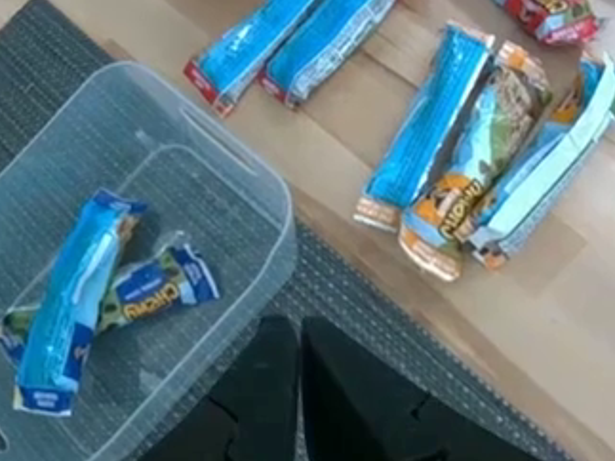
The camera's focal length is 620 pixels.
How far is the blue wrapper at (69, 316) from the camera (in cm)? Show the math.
Actual size ≈ 13.0 cm
Endpoints: (34, 410), (115, 194)
Size in the image = √((115 - 34)² + (410 - 194)²) = 231 px
Depth = focal length × actual size / size in the image = 620 × 13.0 / 231 = 34.9 cm
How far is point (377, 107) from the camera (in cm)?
37.2
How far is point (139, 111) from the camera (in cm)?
36.4
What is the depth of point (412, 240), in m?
0.324
